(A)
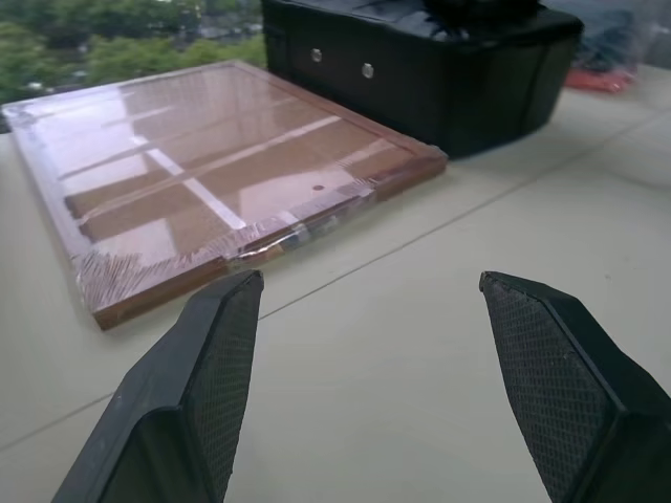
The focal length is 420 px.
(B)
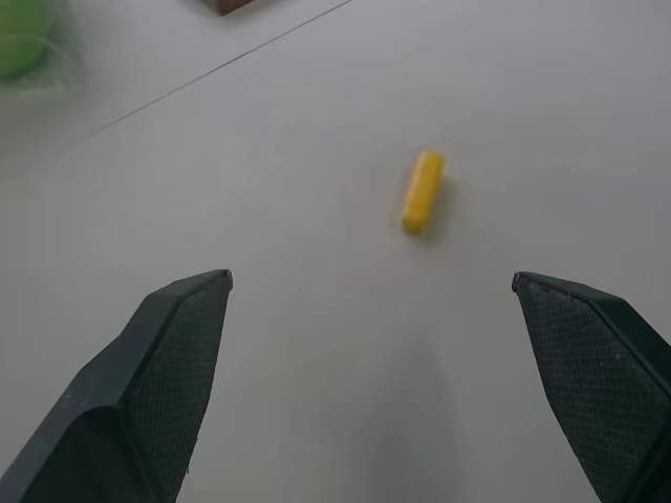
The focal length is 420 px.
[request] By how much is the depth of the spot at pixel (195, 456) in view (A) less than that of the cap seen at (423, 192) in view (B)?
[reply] 4.0 inches
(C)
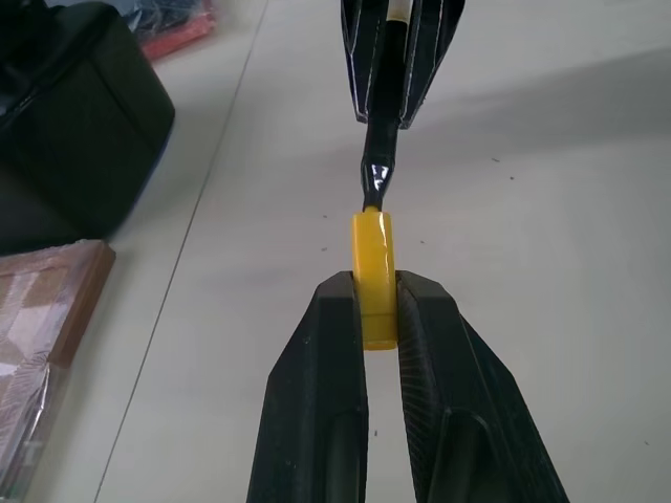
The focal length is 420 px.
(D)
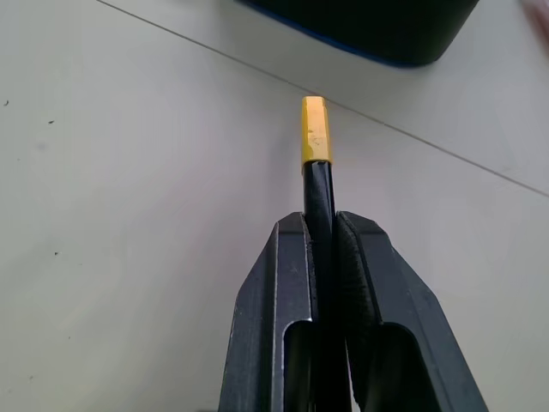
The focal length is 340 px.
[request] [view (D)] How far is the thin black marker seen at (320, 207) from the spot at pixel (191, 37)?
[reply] About 8.1 inches
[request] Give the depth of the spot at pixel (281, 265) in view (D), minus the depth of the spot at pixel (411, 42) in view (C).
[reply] -1.7 inches
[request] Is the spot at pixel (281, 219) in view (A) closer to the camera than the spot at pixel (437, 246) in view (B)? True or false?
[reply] False
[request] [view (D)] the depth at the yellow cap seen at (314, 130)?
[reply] About 4.3 inches
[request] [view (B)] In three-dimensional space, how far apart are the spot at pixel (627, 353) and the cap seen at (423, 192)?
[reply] About 4.2 inches
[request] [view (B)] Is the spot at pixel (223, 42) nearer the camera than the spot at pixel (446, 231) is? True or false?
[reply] False
